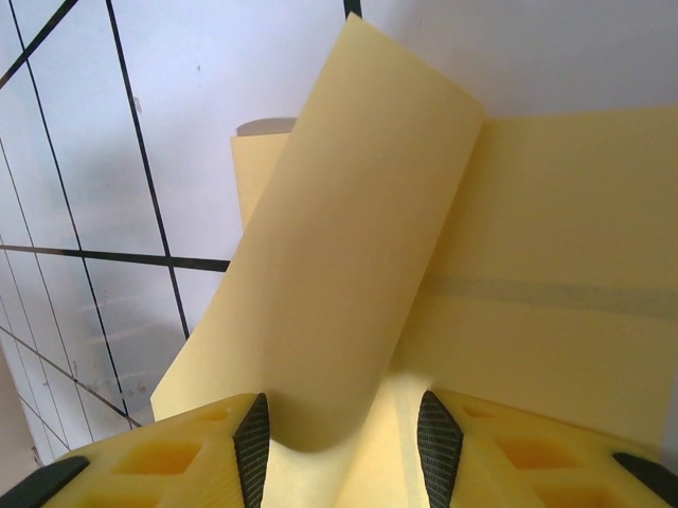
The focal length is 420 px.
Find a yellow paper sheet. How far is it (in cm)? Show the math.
Pixel: (300, 327)
Opposite edges: (247, 228), (408, 311)
Size in the image = √((408 − 247)² + (311 − 228)²) = 181 px
Real size ≈ 4.1 cm
Depth = focal length × real size / size in the image = 420 × 4.1 / 181 = 9.5 cm
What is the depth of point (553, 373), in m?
0.072
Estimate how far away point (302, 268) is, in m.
0.090
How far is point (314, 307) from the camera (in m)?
0.091
